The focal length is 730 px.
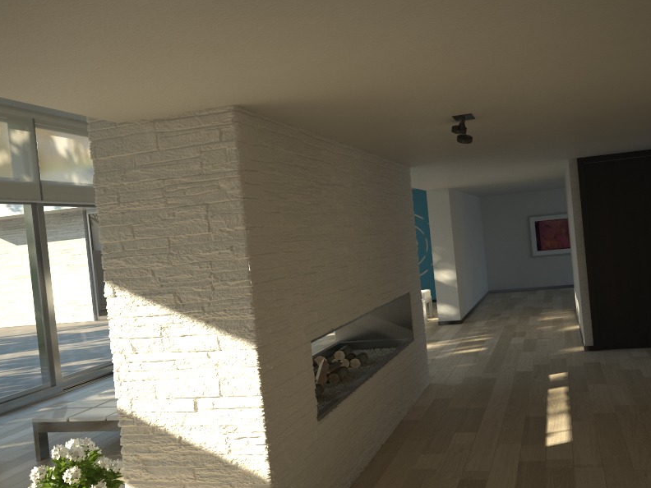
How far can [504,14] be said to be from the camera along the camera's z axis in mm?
2060

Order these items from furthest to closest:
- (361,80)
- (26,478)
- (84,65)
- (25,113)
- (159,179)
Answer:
(25,113) > (26,478) > (159,179) > (361,80) > (84,65)

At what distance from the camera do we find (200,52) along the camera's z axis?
2.15m

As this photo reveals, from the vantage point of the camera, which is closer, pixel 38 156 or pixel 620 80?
pixel 620 80

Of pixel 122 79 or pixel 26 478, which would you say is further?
pixel 26 478

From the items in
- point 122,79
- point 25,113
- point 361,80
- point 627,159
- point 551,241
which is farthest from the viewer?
point 551,241

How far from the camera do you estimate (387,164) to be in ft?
18.5

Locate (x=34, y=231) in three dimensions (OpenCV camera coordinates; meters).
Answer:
(-3.09, -0.13, 7.79)

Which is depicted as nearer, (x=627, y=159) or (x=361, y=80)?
(x=361, y=80)

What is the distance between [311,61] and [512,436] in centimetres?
317

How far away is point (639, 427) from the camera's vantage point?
14.9ft

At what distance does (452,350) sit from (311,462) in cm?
500

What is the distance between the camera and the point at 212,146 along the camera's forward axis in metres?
3.01

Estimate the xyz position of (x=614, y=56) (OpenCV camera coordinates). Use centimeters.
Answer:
(109, -71, 274)

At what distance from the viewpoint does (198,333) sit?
120 inches

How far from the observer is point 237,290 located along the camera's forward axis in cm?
300

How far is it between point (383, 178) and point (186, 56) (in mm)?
3376

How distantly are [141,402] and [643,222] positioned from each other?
5684 millimetres

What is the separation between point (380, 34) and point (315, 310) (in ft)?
6.01

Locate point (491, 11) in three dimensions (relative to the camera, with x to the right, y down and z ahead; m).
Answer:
(0.46, -0.64, 2.02)

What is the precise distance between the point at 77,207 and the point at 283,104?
6.27 m

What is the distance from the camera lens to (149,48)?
2.07m

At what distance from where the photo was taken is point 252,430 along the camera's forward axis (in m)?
2.99
